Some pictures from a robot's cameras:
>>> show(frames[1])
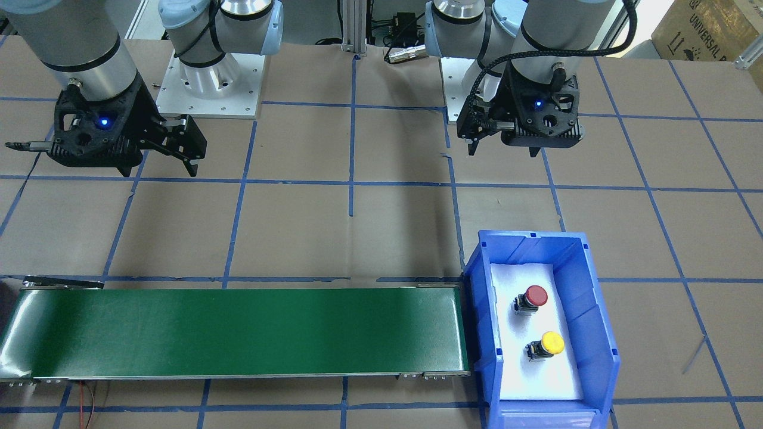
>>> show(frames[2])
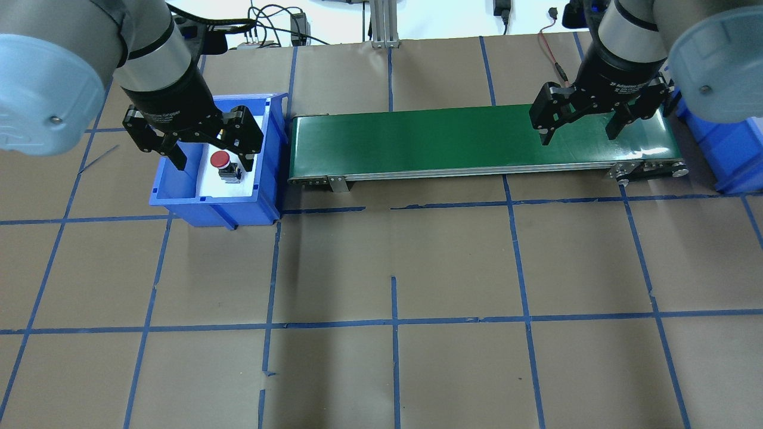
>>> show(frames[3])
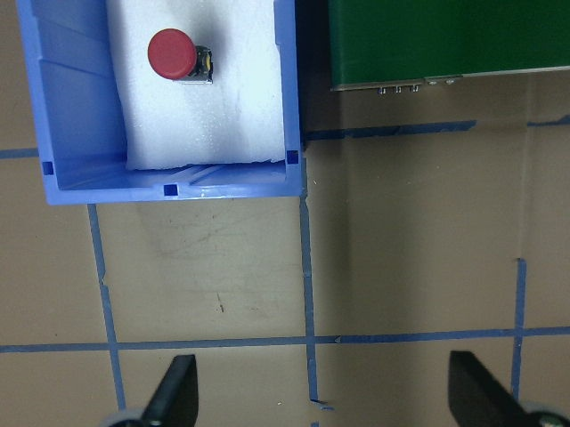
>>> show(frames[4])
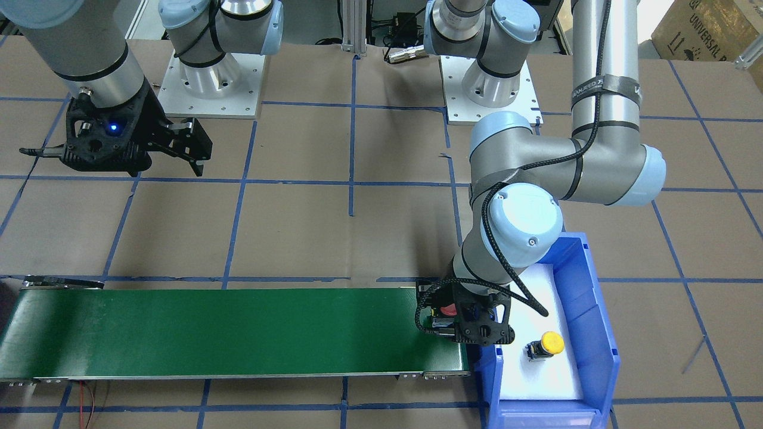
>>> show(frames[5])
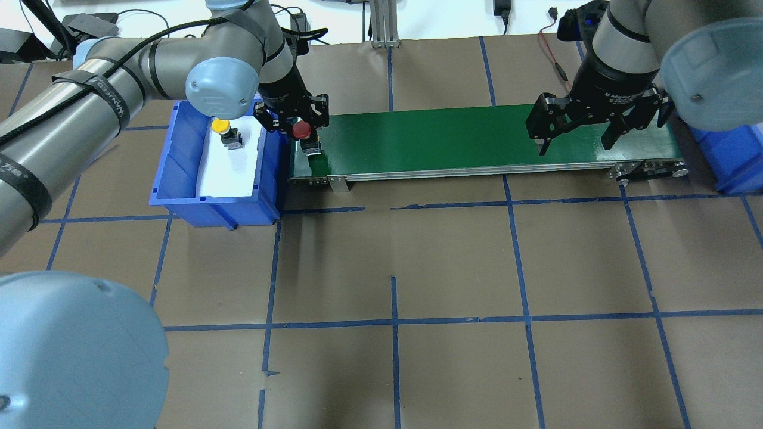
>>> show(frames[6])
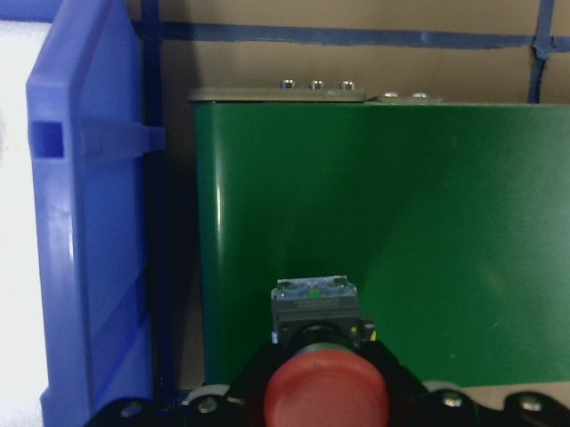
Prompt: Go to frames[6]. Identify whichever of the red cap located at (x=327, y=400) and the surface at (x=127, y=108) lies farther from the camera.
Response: the surface at (x=127, y=108)

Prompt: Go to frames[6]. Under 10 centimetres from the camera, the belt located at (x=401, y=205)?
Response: no

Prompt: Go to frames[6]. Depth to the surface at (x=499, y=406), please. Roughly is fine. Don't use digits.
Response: twenty-three centimetres

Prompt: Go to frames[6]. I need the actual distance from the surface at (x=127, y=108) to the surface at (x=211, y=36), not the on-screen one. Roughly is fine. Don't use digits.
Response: eight centimetres

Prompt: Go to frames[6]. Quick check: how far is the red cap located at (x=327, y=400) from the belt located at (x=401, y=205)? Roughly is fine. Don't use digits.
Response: eleven centimetres

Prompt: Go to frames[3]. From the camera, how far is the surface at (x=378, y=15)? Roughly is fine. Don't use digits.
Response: thirty-five centimetres

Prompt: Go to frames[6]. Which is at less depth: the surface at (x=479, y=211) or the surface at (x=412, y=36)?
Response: the surface at (x=479, y=211)

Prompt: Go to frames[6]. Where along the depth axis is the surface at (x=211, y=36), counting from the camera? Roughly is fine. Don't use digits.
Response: twenty-five centimetres

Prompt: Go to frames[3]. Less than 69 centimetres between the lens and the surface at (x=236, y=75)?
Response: yes

